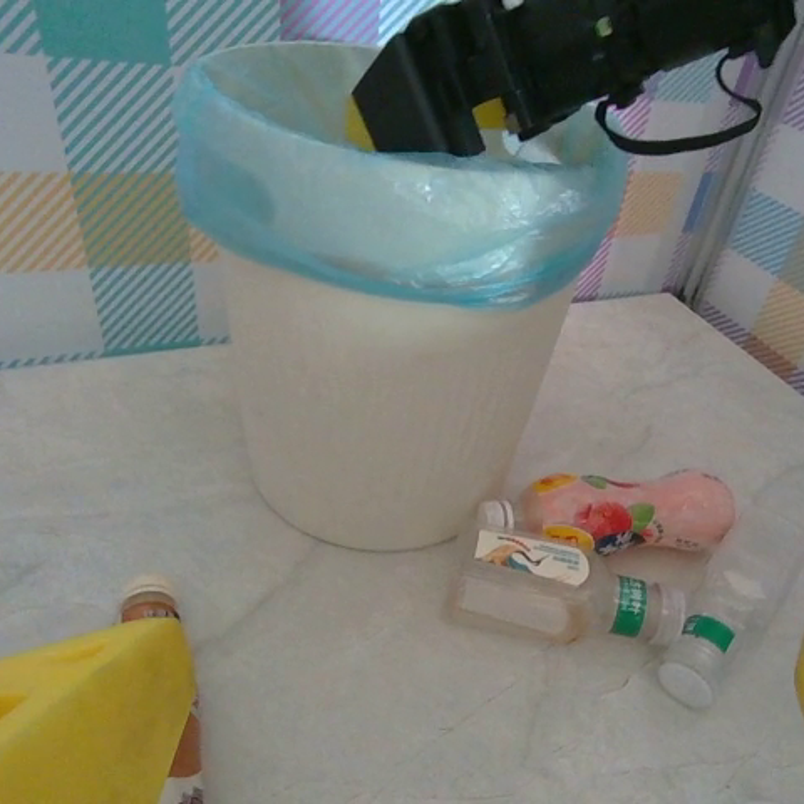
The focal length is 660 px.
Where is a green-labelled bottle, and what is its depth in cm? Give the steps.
Pixel: (717, 637)
Opposite edges: (698, 590), (766, 626)
Size in the image = √((766 - 698)² + (626 - 590)²) = 77 px
Physical size ≈ 5.2 cm
Distance from the camera = focal length · physical size / size in the image = 660 · 5.2 / 77 = 44.6 cm
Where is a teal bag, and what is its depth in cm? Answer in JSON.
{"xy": [382, 235], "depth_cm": 31.5}
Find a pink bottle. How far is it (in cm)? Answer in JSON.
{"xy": [659, 511], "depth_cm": 50.3}
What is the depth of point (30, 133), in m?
0.51
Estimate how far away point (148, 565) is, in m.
0.45
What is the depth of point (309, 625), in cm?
43.7
